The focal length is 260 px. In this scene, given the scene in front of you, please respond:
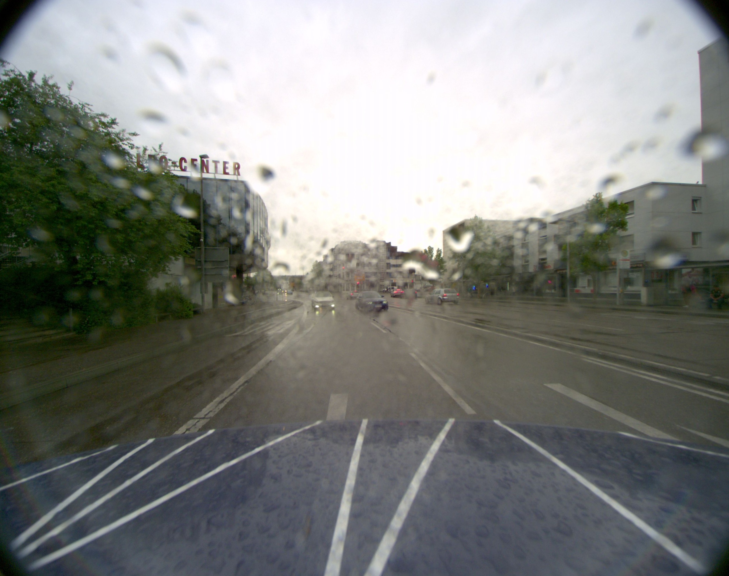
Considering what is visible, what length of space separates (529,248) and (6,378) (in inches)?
1538

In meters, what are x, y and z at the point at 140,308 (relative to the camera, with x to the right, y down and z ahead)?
(-10.92, 0.86, 12.38)

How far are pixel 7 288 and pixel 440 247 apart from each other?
48123mm

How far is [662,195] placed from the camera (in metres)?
19.7

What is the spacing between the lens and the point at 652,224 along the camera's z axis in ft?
64.6

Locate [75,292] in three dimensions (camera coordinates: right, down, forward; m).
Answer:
(-11.37, 0.08, 10.02)

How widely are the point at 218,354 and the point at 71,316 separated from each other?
723 centimetres

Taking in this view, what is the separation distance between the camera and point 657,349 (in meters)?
6.26

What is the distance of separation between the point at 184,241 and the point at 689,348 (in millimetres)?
17405

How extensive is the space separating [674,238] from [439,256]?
31252 millimetres

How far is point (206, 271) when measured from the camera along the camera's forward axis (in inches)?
812

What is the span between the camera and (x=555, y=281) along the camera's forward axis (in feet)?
102

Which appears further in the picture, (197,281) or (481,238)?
(481,238)

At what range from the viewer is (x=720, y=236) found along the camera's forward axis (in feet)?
64.1

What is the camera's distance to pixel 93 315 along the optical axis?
10140 millimetres

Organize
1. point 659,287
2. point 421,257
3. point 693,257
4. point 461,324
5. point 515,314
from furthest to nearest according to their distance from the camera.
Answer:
point 421,257
point 693,257
point 659,287
point 515,314
point 461,324

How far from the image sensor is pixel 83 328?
31.9ft

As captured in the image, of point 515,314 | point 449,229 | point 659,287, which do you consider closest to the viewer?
point 515,314

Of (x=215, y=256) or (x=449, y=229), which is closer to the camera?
(x=215, y=256)

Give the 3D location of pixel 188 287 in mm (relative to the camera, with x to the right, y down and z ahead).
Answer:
(-13910, -231, 20048)

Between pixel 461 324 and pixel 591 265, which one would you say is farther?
pixel 591 265

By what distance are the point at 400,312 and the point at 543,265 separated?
22367 millimetres

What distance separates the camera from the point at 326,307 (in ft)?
70.7
